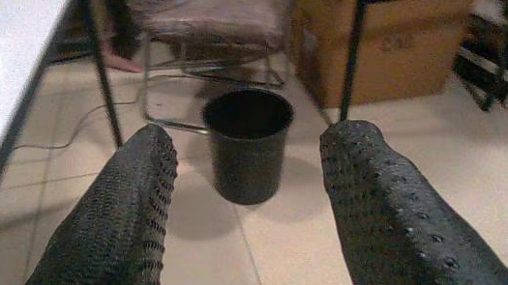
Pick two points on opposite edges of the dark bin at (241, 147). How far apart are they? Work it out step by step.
Physical size ≈ 19.1 cm
Edge pixels: (212, 153), (285, 140)
Size in the image = √((285 − 212)² + (153 − 140)²) = 74 px
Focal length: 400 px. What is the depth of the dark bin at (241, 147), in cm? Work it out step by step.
Depth = focal length × physical size / size in the image = 400 × 19.1 / 74 = 103.2 cm
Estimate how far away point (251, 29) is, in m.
1.10
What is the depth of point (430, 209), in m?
0.06
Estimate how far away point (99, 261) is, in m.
0.06
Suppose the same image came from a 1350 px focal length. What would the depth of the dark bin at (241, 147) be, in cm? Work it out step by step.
Depth = focal length × physical size / size in the image = 1350 × 19.1 / 74 = 348.4 cm
